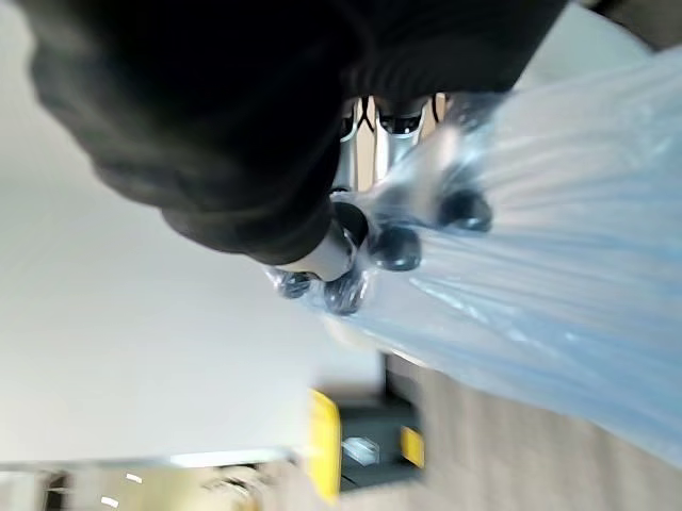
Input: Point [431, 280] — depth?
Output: 153 mm
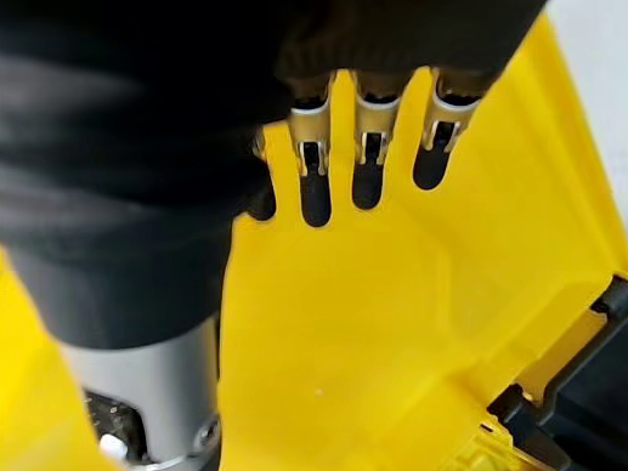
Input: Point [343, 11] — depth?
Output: 58 mm
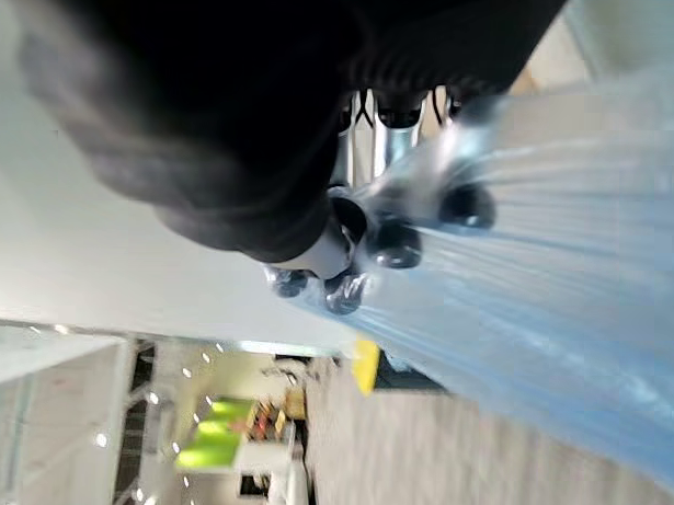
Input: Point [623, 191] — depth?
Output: 197 mm
